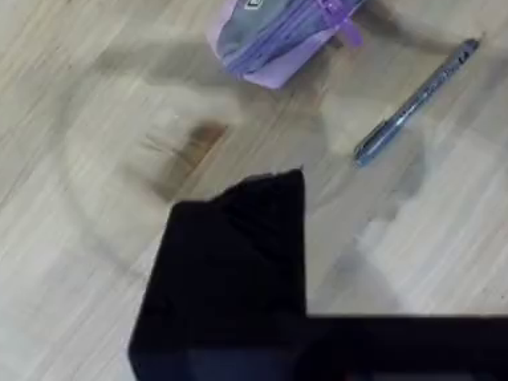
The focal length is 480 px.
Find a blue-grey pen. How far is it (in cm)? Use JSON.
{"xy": [385, 130], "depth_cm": 39.2}
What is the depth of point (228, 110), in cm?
37.7
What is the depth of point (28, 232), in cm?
35.8
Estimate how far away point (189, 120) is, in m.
0.372
